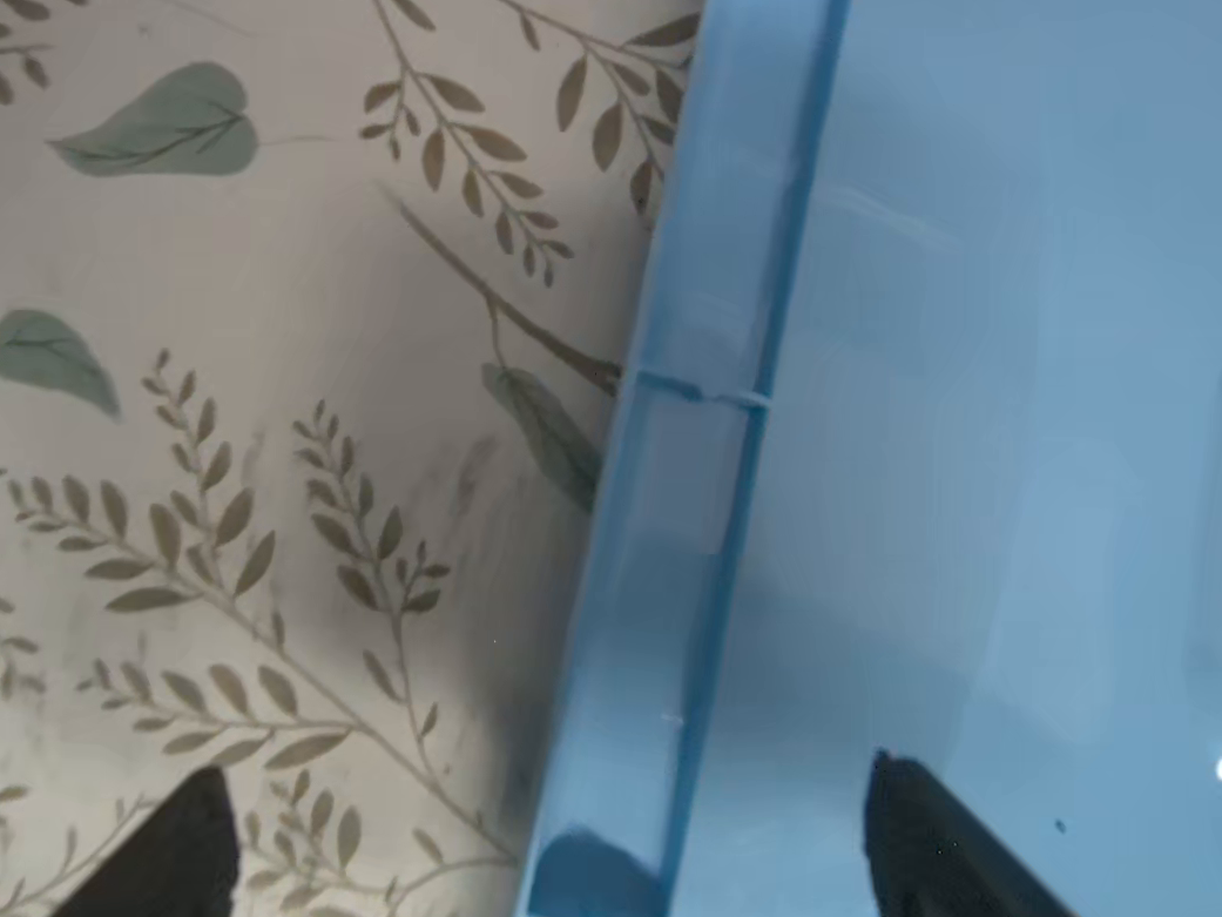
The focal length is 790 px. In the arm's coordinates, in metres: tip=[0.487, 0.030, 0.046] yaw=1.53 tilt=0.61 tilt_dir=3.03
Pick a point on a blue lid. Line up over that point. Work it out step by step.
Blue lid: pixel (1072, 385)
Spot straight below the gripper: (536, 740)
Error right in the picture: about 0.086 m
Error up in the picture: about 0.052 m
Picture right, in the arm's axes = (cos(yaw), sin(yaw)) = (cos(1.53), sin(1.53)) = (0.041, 0.999)
Picture up, in the arm's axes = (-sin(yaw), cos(yaw)) = (-0.999, 0.041)
Move = error right * picture right + error up * picture up = 0.086 * (0.041, 0.999) + 0.052 * (-0.999, 0.041) = (-0.048, 0.088) m
Goal = tip + move = (0.487, 0.030) + (-0.048, 0.088) = (0.439, 0.118) m
Distance to move = sqrt((-0.048)^2 + 0.088^2) = 0.100 m
Already lined up (within 0.02 m)? 0.100 >= 0.02, so no
